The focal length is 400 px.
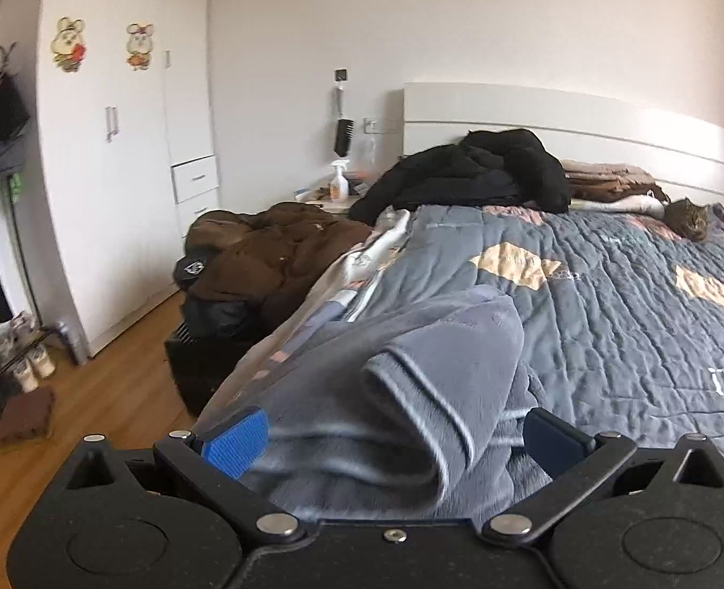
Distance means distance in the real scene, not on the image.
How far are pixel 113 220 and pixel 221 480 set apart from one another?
69.99 inches

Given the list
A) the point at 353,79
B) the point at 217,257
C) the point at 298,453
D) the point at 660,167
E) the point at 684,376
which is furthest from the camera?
the point at 353,79

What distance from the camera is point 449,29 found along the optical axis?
1.514 m

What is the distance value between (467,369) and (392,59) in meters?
1.806

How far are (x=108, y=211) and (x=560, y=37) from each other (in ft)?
6.975

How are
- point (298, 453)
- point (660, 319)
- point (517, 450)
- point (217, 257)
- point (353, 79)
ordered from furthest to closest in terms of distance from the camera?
1. point (353, 79)
2. point (217, 257)
3. point (660, 319)
4. point (517, 450)
5. point (298, 453)

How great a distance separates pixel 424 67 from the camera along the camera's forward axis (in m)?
1.626

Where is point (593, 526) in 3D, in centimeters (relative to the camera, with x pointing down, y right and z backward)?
(3.8, 3.7, -4.9)

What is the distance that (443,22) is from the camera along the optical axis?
4.937 feet

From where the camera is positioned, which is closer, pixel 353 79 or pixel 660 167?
pixel 660 167

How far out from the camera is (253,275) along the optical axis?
3.239ft

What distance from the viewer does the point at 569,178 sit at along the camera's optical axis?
128.6 centimetres

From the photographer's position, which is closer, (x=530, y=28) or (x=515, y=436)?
(x=515, y=436)

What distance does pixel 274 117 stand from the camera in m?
1.928

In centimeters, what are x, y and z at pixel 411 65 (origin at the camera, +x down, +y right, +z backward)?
(-107.6, 21.3, -164.0)

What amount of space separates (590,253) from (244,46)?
6.434 feet

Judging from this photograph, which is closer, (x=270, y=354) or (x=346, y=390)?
(x=346, y=390)

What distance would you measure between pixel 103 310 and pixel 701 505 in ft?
6.047

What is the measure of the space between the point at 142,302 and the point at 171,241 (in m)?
0.352

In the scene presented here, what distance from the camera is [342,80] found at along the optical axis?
1.761 m

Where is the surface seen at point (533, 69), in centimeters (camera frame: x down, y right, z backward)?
(-103.4, 75.3, -147.4)

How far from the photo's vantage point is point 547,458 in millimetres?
107

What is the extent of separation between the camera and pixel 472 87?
5.073 ft
